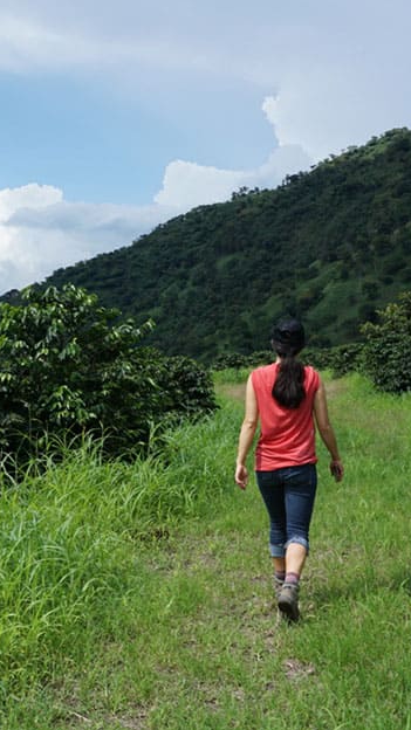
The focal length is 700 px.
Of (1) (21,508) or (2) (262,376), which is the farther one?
(1) (21,508)

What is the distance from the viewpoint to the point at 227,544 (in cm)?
579

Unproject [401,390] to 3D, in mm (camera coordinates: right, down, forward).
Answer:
(4329, 560, 15608)

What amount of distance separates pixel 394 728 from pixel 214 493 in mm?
4412

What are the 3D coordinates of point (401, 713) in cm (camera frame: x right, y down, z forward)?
(85, 151, 304)

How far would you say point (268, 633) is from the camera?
407 cm

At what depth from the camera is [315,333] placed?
174 ft

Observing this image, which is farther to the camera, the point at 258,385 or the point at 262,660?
the point at 258,385

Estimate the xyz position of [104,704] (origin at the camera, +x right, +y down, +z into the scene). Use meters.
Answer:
(-0.48, 1.63, 3.29)

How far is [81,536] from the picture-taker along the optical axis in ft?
16.9

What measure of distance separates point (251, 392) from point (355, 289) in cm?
5422

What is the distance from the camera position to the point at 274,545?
448cm

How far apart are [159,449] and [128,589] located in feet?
10.7

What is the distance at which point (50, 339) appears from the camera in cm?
790

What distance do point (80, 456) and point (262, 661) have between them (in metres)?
3.82

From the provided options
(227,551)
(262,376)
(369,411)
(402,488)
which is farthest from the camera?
(369,411)

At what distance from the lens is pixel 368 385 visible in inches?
670

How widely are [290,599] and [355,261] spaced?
58.2 meters

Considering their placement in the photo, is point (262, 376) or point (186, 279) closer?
point (262, 376)

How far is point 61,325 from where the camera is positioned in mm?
7938

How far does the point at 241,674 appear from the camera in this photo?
11.5 feet

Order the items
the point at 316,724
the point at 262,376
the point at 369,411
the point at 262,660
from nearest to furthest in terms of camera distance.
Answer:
the point at 316,724 < the point at 262,660 < the point at 262,376 < the point at 369,411

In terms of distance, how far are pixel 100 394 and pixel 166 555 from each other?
2.66 meters
